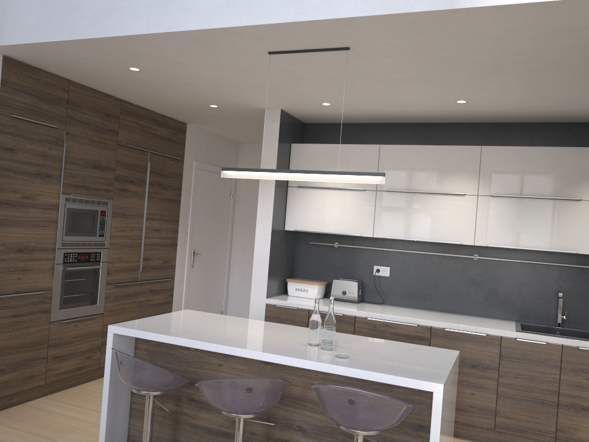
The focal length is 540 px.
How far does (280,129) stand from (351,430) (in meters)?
2.93

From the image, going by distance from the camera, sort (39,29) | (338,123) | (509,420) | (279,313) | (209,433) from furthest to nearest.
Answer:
(338,123) → (279,313) → (509,420) → (39,29) → (209,433)

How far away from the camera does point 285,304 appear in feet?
15.0

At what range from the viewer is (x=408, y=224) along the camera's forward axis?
4.49 m

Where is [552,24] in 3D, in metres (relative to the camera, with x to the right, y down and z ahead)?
(1.18, -0.90, 2.47)

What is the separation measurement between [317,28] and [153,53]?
1184 mm

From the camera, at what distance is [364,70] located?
3.39m

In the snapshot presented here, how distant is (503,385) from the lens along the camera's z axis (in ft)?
12.8

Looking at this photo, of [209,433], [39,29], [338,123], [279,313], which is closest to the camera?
[209,433]

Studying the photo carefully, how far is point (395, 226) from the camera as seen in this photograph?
178 inches

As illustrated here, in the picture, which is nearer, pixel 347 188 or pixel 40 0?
pixel 40 0

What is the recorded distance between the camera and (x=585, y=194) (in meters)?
4.01

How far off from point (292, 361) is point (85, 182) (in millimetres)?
2685

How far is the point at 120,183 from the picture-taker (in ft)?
15.8

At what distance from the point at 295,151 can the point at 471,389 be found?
2.46 meters

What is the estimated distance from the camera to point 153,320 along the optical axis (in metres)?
3.26

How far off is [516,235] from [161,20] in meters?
3.00

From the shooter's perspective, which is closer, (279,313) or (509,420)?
(509,420)

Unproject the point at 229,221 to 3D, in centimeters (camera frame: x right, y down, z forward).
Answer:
(-82, 0, 671)

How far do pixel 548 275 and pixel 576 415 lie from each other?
111 centimetres

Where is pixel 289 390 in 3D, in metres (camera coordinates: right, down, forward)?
(-0.03, 0.89, 2.81)

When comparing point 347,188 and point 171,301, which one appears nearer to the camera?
point 347,188

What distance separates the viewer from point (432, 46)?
288 centimetres
